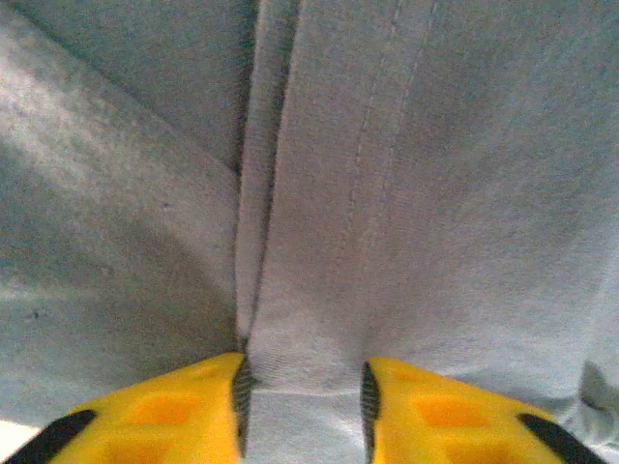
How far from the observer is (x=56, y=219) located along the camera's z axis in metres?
0.071

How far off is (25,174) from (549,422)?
99 mm

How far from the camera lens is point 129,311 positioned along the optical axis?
0.081m

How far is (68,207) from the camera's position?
71 millimetres

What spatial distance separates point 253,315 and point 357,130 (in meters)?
0.045

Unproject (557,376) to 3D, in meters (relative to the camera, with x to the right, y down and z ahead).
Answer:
(0.071, 0.040, 0.105)

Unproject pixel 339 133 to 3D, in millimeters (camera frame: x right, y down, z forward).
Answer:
(7, -18, 68)

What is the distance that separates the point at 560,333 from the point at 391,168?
0.219 ft

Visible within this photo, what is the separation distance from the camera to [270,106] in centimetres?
6.6

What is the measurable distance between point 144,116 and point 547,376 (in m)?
0.120

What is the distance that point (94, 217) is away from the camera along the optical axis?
73 millimetres

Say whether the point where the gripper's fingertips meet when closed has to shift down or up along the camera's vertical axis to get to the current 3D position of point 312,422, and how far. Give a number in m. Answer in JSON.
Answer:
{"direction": "down", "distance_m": 0.023}

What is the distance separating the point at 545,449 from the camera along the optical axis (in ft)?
0.181

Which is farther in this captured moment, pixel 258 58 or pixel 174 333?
pixel 174 333

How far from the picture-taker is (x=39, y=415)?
9.5 centimetres

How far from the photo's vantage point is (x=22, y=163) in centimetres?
6.5

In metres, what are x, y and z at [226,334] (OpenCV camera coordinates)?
(-0.018, 0.023, 0.090)

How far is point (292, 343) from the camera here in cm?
8.7

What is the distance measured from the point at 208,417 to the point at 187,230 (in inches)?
1.36

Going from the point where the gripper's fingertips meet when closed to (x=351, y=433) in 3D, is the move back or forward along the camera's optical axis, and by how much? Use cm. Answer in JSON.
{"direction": "forward", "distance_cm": 2.4}

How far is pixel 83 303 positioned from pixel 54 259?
1.2 centimetres

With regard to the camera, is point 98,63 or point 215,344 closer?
point 98,63

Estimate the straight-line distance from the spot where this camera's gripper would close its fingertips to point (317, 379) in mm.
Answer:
3

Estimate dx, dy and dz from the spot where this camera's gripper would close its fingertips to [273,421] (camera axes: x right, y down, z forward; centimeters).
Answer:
(-0.9, 1.9, 1.5)
